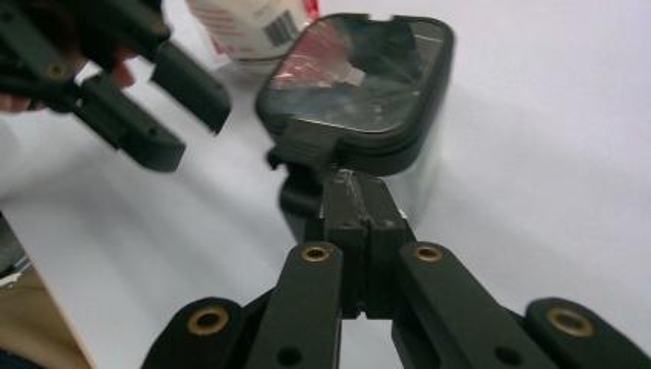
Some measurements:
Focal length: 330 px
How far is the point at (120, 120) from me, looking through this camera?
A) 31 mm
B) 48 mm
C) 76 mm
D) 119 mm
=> D
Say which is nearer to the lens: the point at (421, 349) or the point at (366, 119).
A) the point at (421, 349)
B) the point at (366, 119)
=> A
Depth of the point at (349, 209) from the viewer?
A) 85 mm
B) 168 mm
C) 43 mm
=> A
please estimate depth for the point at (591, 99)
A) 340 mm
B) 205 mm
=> B
